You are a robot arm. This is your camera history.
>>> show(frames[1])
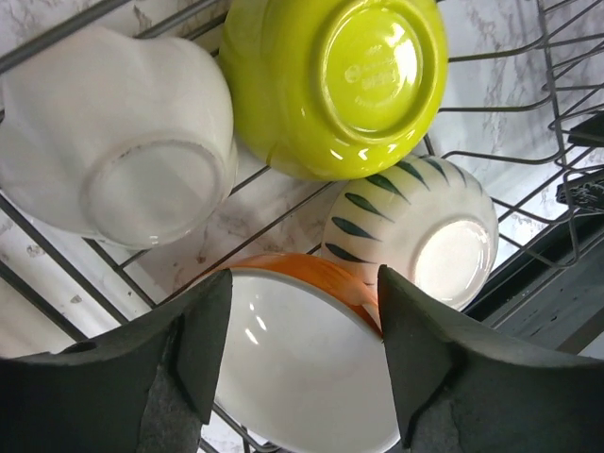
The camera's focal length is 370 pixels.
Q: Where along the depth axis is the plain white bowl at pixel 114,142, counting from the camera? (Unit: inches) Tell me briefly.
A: 5.0 inches from the camera.
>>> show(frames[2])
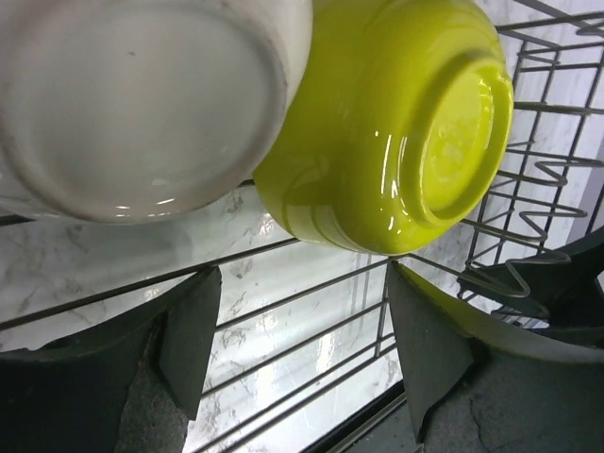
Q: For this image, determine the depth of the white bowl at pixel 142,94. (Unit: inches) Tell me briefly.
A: Around 2.5 inches.
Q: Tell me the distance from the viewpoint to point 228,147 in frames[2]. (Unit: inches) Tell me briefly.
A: Looks like 3.3 inches.
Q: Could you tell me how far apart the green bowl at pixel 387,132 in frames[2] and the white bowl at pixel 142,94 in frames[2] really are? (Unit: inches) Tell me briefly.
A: Roughly 2.4 inches.
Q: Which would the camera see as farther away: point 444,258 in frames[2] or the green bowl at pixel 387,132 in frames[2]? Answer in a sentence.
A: Point 444,258 in frames[2] is further.
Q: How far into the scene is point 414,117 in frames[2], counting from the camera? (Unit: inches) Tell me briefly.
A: Roughly 3.8 inches.
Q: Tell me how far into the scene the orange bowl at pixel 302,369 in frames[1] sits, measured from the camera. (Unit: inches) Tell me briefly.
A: Estimated at 7.5 inches.
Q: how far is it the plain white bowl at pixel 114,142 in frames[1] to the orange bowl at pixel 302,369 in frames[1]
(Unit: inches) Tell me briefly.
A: Around 5.4 inches, point to point.
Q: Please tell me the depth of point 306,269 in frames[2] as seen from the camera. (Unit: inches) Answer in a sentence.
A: The depth is 8.2 inches.
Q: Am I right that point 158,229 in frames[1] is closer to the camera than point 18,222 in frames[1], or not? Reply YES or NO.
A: YES.
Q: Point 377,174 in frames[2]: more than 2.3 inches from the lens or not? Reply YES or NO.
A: YES.
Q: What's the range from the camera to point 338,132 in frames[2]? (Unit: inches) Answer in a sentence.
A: That's 4.0 inches.
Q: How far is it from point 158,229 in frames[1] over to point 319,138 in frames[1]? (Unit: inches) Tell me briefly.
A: Around 3.0 inches, point to point.
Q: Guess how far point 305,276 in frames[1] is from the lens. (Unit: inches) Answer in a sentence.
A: That's 6.1 inches.
